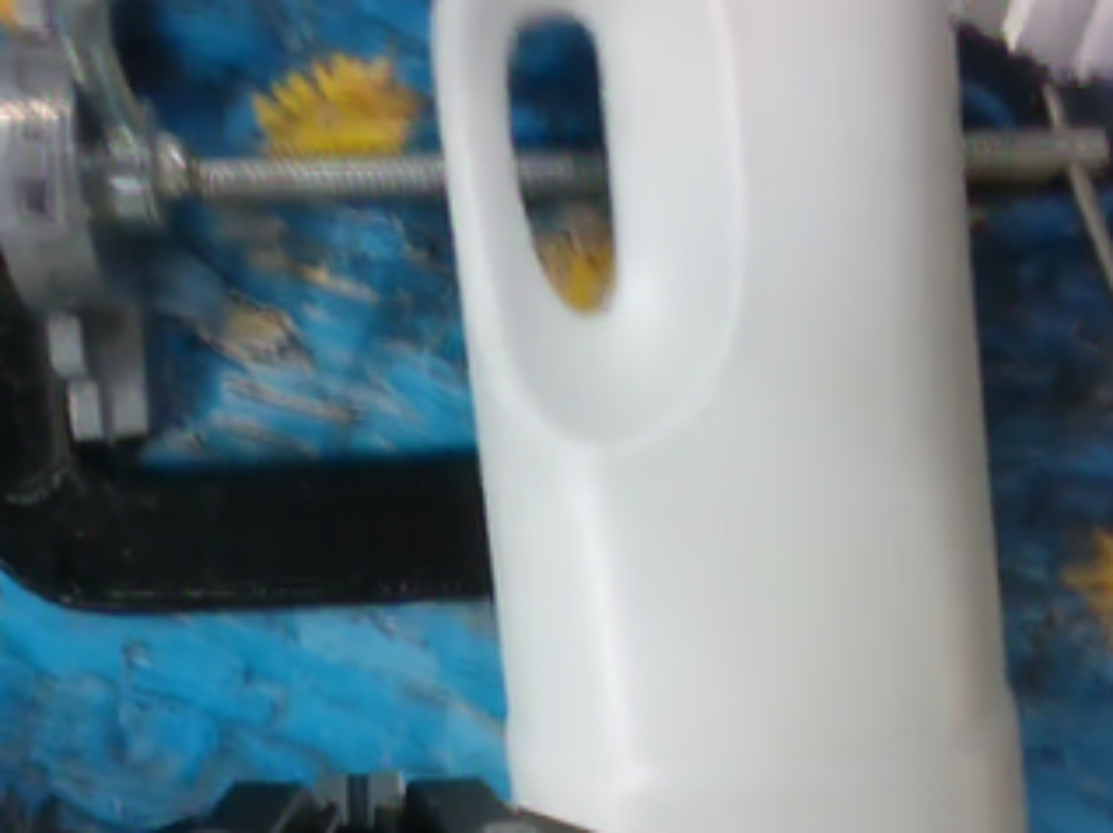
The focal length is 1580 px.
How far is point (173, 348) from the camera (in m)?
0.473
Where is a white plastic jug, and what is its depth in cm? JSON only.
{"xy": [733, 421], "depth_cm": 36.6}
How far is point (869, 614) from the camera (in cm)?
36.7
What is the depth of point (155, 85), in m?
0.468
